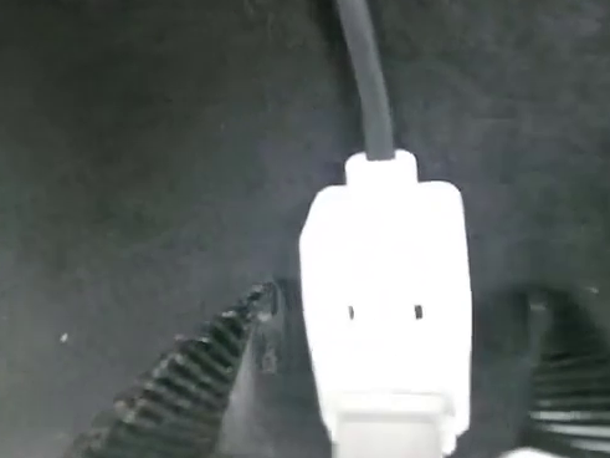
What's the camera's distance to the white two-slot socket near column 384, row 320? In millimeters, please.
98 millimeters.
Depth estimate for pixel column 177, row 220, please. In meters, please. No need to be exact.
0.12 meters.
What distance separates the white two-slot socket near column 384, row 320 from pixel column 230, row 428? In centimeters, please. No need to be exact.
3 centimeters.
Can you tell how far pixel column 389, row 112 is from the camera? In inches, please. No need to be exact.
4 inches.
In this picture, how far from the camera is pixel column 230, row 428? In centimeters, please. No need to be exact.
10 centimeters.
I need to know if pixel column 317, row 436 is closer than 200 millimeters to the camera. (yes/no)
Yes.
